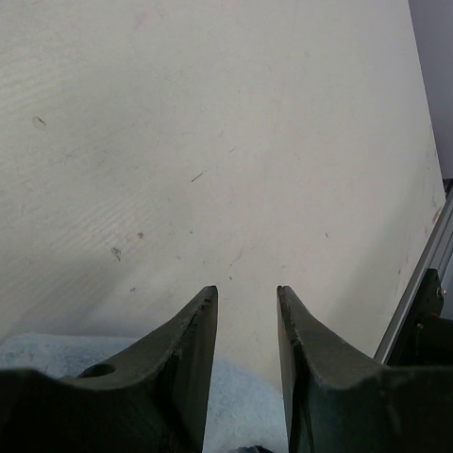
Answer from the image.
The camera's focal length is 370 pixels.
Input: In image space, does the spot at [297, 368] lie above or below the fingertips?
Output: Below
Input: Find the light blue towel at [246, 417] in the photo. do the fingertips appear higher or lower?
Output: Higher
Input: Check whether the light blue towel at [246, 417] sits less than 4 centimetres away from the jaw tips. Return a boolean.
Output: False
